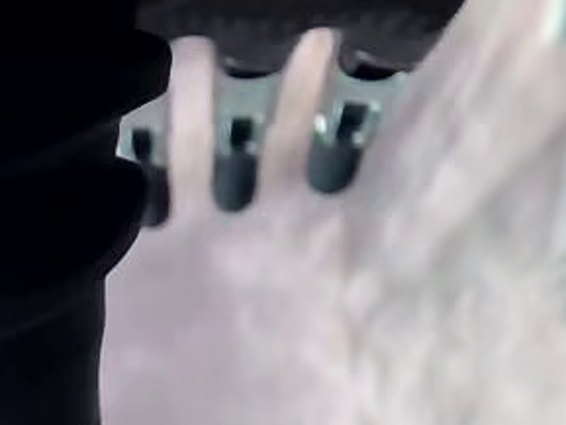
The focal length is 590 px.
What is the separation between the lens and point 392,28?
0.107 metres

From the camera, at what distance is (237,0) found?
89 mm

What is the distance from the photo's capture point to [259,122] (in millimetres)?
157

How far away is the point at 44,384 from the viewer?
0.216 ft

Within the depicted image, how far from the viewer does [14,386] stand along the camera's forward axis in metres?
0.063

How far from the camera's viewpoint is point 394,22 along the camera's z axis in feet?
0.344

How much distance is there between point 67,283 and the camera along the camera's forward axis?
2.37 inches
